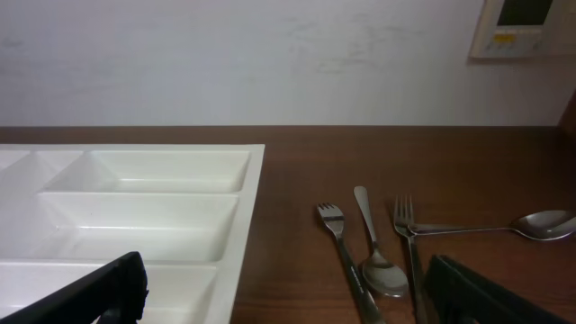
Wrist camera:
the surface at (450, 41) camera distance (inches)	21.5
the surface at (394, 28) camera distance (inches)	21.1
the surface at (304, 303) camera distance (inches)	10.6
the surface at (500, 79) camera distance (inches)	22.6
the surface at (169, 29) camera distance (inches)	21.6
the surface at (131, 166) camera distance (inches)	17.4
